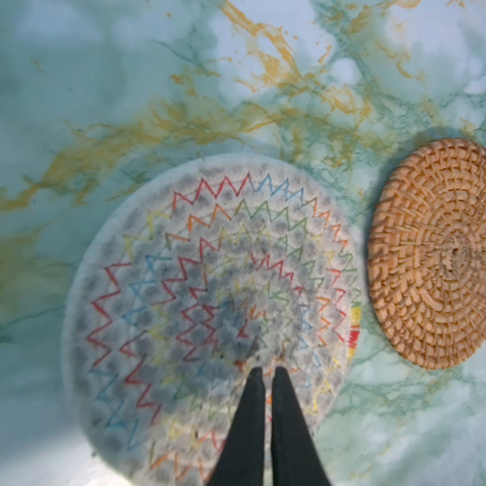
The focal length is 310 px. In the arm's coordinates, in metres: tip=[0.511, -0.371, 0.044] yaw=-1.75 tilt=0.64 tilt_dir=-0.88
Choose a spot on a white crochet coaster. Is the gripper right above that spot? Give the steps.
White crochet coaster: at (212, 315)
Where the gripper would land: (247, 366)
Offset right in the image ≈ -0.013 m
Offset up in the image ≈ 0.019 m
Image right, in the arm's axes = (cos(yaw), sin(yaw)) = (cos(-1.75), sin(-1.75)) = (-0.178, -0.984)
Image up, in the arm's axes = (-sin(yaw), cos(yaw)) = (0.984, -0.178)
Move = offset right * image right + offset up * image up = -0.013 * (-0.178, -0.984) + 0.019 * (0.984, -0.178) = (0.021, 0.009) m
Target = tip + move = (0.511, -0.371) + (0.021, 0.009) = (0.532, -0.362) m
Length of the move = sqrt(0.021^2 + 0.009^2) = 0.023 m
Lined up (within 0.02 m)? 0.023 >= 0.02, so no
